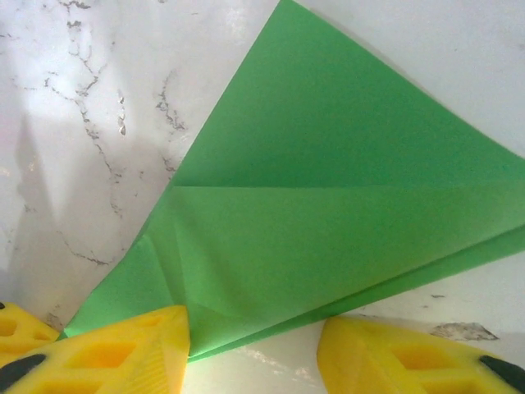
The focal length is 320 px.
Does the end effector need a leftward or rightward shift to align with the paper near x=329, y=192?
[1] left [2] right
[2] right

